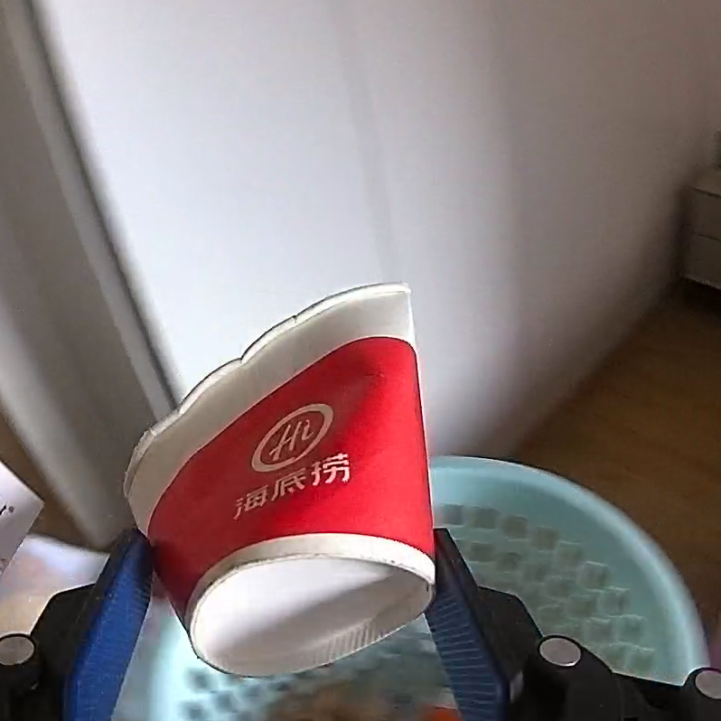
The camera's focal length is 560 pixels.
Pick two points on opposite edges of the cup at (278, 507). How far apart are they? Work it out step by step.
True size ≈ 7.6 cm
Opposite edges: (261, 335), (296, 673)
Size in pixels = √((296 - 261)² + (673 - 335)²) = 340 px
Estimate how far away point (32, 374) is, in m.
1.065
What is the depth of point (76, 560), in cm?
35.4
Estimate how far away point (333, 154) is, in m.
0.614
